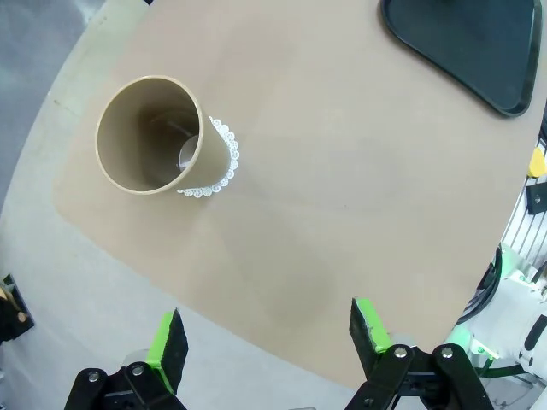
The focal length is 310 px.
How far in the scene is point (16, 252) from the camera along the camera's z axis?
1.245 m

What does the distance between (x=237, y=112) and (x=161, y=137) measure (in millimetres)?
98

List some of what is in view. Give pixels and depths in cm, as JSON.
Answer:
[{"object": "brown cup", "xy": [155, 136], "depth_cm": 28.8}]

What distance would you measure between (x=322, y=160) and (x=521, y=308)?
1.361 ft

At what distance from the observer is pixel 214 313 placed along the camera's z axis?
365 mm

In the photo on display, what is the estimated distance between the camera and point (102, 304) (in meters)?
1.231

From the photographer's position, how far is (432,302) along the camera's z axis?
355 mm

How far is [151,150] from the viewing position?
0.288 meters

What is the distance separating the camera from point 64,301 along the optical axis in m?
1.240

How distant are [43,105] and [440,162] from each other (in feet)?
5.624

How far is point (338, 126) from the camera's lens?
0.350 m

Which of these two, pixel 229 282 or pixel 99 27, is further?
pixel 99 27

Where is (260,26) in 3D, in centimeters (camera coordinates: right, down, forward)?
(-1.7, -23.4, 34.7)

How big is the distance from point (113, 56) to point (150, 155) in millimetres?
1309

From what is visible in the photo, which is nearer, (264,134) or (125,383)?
(125,383)

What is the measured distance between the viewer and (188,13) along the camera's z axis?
34.9 centimetres

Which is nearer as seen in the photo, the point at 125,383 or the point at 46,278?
the point at 125,383

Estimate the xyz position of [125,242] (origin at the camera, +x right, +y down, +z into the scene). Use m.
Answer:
(-0.190, 0.042, 0.364)
